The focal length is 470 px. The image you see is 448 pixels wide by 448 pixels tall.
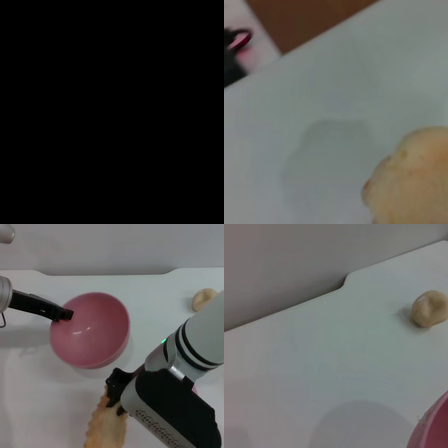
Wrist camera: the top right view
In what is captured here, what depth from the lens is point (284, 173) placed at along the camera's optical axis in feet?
0.796

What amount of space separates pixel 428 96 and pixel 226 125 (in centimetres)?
11.2

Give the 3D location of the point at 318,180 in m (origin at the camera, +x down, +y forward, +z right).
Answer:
(0.035, 0.246, -0.009)

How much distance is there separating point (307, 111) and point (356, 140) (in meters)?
0.031

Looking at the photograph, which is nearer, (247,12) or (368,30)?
(368,30)

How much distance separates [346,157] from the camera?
0.252 m

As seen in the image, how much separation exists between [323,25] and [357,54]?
849mm

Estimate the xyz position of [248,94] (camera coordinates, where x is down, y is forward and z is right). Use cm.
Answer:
(-0.9, 24.9, -4.4)

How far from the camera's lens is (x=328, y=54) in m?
0.264

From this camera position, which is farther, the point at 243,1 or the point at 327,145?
the point at 243,1

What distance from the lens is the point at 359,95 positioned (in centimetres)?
26.2

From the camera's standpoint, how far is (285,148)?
0.246 m

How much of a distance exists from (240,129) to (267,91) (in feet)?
0.079

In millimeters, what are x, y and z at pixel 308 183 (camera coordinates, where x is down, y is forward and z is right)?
(37, 244, -14)

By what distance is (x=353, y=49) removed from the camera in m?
0.268

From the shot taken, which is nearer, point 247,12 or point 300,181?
point 300,181

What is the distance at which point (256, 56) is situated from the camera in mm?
754

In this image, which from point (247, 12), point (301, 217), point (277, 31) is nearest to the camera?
point (301, 217)

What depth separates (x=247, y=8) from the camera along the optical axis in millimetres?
771

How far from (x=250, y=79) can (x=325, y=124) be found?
4.4 centimetres

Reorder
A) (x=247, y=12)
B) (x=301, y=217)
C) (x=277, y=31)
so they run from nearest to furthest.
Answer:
(x=301, y=217), (x=247, y=12), (x=277, y=31)

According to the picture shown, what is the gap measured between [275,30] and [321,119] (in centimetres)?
84.1

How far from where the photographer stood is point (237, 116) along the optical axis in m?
0.245
